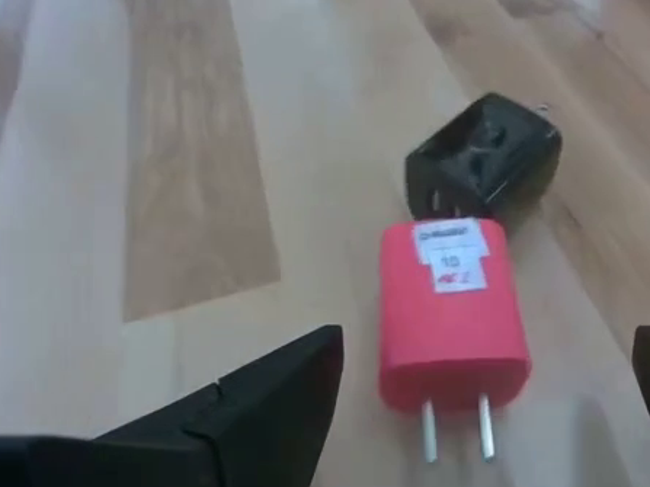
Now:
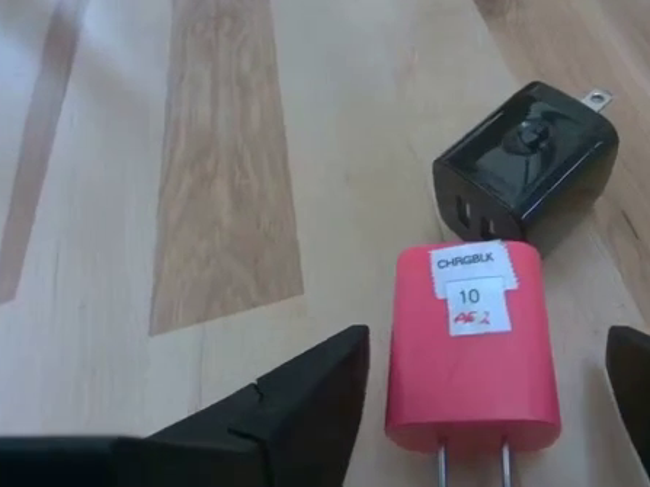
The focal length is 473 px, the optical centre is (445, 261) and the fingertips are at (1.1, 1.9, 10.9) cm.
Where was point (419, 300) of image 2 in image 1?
[405, 265]
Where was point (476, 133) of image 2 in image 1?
[443, 132]
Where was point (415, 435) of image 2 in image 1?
[406, 387]
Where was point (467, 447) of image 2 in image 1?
[452, 399]
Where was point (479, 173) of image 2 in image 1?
[449, 163]
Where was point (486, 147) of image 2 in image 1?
[454, 142]
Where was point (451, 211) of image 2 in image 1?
[419, 202]
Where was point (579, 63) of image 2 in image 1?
[520, 83]
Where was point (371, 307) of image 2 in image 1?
[346, 291]
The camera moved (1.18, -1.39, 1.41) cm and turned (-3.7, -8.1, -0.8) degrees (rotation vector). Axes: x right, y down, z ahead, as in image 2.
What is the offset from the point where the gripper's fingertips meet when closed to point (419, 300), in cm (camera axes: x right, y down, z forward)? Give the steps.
Match in image 1: (405, 265)
Lens distortion: small
With the camera's turn undone = (405, 265) rotated by (3.7, 8.1, 0.8) degrees = (472, 234)
Shift in y = 234 - 300 = -66 px
Pixels from centre = 234 - 261 = -27 px
Depth = (focal length × move down - pixels from centre × move ahead) / shift = (473 × (-1.39) - (-27) × 1.41) / (-66) = (-657.47 - (-38.07)) / (-66) = -619.4 / (-66) = 9.4 cm
Right of the camera = (x - centre x) × depth / focal length = (419 - 445) × 9.4 / 473 = -0.5 cm
Down from the camera = (y - centre y) × depth / focal length = (300 - 261) × 9.4 / 473 = 0.8 cm
From the fingertips = (right, down, depth) - fingertips = (-0.5, 0.8, 9.4) - (1.1, 1.9, 10.9) = (-1.6, -1.1, -1.5) cm
Between the fingers? maybe
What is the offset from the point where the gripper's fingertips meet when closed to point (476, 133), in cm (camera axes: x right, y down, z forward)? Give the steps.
Match in image 1: (443, 132)
Lens distortion: small
With the camera's turn undone = (443, 132) rotated by (3.7, 8.1, 0.8) degrees = (513, 98)
Shift in x = 513 - 476 = 37 px
Pixels from centre = 513 - 445 = 68 px
Depth = (focal length × move right - pixels from centre × move ahead) / shift = (473 × 1.18 - 68 × 1.41) / 37 = (558.14 - 95.88) / 37 = 462.26 / 37 = 12.5 cm
Right of the camera = (x - centre x) × depth / focal length = (476 - 445) × 12.5 / 473 = 0.8 cm
Down from the camera = (y - centre y) × depth / focal length = (133 - 261) × 12.5 / 473 = -3.4 cm
From the fingertips = (right, down, depth) - fingertips = (0.8, -3.4, 12.5) - (1.1, 1.9, 10.9) = (-0.3, -5.3, 1.6) cm
Between the fingers? no
